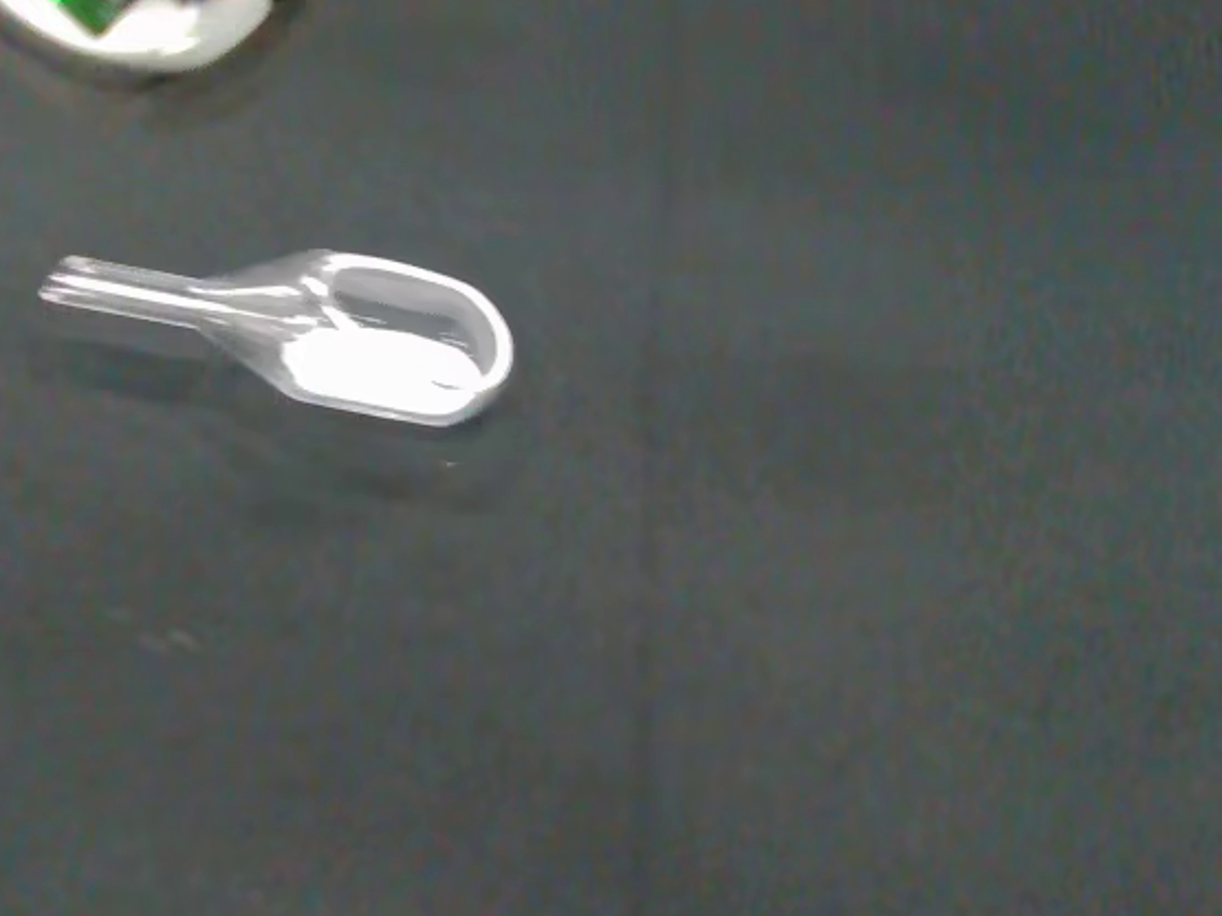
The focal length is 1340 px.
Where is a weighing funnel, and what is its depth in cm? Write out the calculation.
Position in the image: (353, 349)
Edge pixels: (52, 273), (512, 365)
Size in pixels = sqrt((512 - 52)^2 + (365 - 273)^2) = 469 px
True size: about 11.1 cm
Depth = focal length * true size / size in pixels = 1340 * 11.1 / 469 = 31.7 cm
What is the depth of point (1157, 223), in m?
0.383
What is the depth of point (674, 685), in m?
0.284
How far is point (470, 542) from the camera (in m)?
0.297
